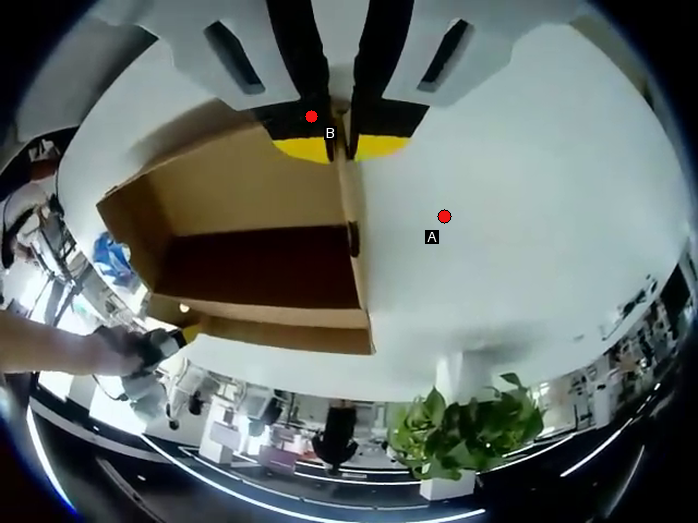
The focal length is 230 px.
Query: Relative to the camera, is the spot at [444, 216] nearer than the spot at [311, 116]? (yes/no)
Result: No
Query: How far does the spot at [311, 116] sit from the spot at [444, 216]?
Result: Estimated: 19.1 centimetres.
